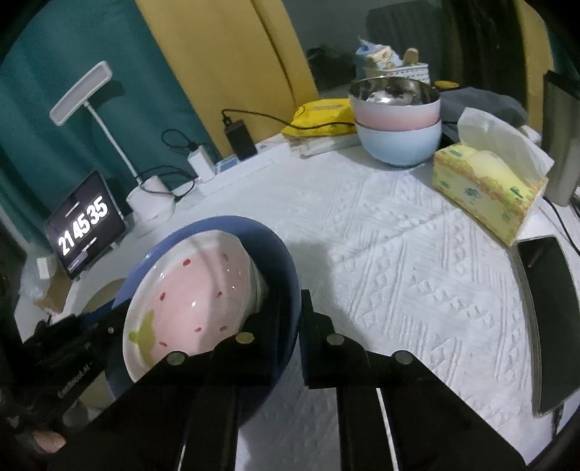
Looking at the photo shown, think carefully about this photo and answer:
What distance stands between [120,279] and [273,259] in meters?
0.261

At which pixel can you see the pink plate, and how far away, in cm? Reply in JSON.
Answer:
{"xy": [196, 294], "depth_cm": 16.4}

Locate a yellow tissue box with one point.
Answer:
[486, 185]

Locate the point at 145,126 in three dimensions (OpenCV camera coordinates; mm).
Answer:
(-284, -221, 342)

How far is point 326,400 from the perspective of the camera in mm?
123

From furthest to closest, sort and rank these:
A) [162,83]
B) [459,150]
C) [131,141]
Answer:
1. [131,141]
2. [162,83]
3. [459,150]

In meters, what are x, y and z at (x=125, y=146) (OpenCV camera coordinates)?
(-0.329, -0.184, 0.341)

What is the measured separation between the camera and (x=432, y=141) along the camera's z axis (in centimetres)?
20.0

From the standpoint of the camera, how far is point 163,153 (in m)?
0.394

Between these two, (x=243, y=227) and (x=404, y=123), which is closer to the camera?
(x=243, y=227)

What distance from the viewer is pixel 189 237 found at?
0.524 ft

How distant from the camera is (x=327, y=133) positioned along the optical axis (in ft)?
1.100

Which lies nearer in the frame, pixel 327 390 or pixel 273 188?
pixel 327 390

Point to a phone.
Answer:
[547,319]

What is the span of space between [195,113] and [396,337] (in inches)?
19.32

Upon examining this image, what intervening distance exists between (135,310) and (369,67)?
46.1 centimetres

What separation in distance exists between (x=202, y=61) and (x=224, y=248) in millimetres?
341

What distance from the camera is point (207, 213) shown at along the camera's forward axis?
0.343 metres

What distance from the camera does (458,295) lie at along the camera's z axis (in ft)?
0.438

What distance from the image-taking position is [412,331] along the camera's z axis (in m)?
0.134
